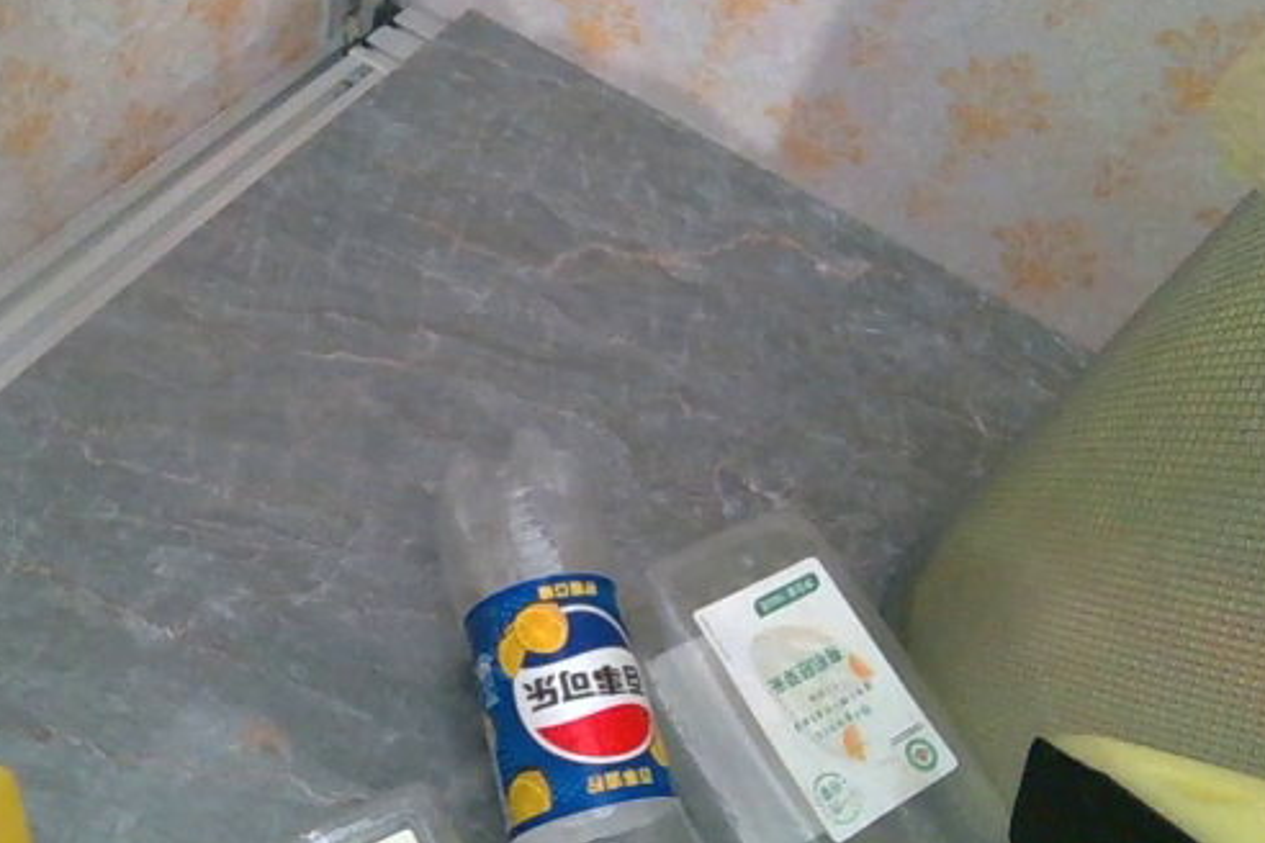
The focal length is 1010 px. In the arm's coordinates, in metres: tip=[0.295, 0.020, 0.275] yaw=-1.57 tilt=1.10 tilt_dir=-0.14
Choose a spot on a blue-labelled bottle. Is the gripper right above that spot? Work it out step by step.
Blue-labelled bottle: at (569, 710)
Going straight down, the gripper lands: below the image
Gap right in the image ≈ 0.070 m
Gap up in the image ≈ 0.087 m
Image right, in the arm's axes = (cos(yaw), sin(yaw)) = (cos(-1.57), sin(-1.57)) = (0.001, -1.000)
Image up, in the arm's axes = (-sin(yaw), cos(yaw)) = (1.000, 0.001)
Move = gap right × image right + gap up × image up = 0.070 × (0.001, -1.000) + 0.087 × (1.000, 0.001) = (0.087, -0.070) m
New position = tip + move = (0.295, 0.020) + (0.087, -0.070) = (0.382, -0.050) m
Length of the move = √(0.087² + (-0.070)²) = 0.112 m
Lined up (within 0.02 m)? 0.112 ≥ 0.02, so no
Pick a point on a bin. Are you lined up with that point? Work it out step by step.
Bin: at (1160, 523)
Going straight down, the gripper lands: below the image
Gap right in the image ≈ 0.216 m
Gap up in the image ≈ 0.118 m
Image right, in the arm's axes = (cos(yaw), sin(yaw)) = (cos(-1.57), sin(-1.57)) = (0.001, -1.000)
Image up, in the arm's axes = (-sin(yaw), cos(yaw)) = (1.000, 0.001)
Move = gap right × image right + gap up × image up = 0.216 × (0.001, -1.000) + 0.118 × (1.000, 0.001) = (0.118, -0.216) m
New position = tip + move = (0.295, 0.020) + (0.118, -0.216) = (0.413, -0.196) m
Length of the move = √(0.118² + (-0.216)²) = 0.246 m
Lined up (within 0.02 m)? 0.246 ≥ 0.02, so no
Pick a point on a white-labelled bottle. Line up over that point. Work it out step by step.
White-labelled bottle: at (818, 700)
Going straight down, the gripper lands: below the image
Gap right in the image ≈ 0.163 m
Gap up in the image ≈ 0.101 m
Image right, in the arm's axes = (cos(yaw), sin(yaw)) = (cos(-1.57), sin(-1.57)) = (0.001, -1.000)
Image up, in the arm's axes = (-sin(yaw), cos(yaw)) = (1.000, 0.001)
Move = gap right × image right + gap up × image up = 0.163 × (0.001, -1.000) + 0.101 × (1.000, 0.001) = (0.101, -0.163) m
New position = tip + move = (0.295, 0.020) + (0.101, -0.163) = (0.396, -0.143) m
Length of the move = √(0.101² + (-0.163)²) = 0.192 m
Lined up before moving (within 0.02 m)? 0.192 ≥ 0.02, so no
